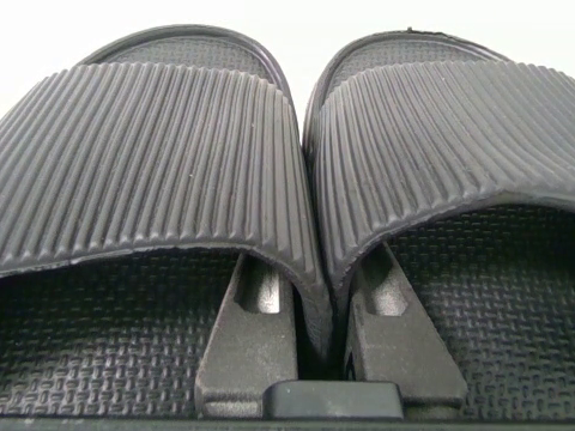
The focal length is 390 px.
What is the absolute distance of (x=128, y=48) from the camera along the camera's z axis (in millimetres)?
137

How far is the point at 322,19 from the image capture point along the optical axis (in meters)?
0.427

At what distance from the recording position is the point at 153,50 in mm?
137

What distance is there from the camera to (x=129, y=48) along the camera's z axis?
0.137 meters

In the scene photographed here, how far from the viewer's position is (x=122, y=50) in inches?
5.34

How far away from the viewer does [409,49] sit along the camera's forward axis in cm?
15.2

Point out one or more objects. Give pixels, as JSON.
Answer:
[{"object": "black slippers", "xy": [175, 156]}]

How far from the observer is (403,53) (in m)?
0.151
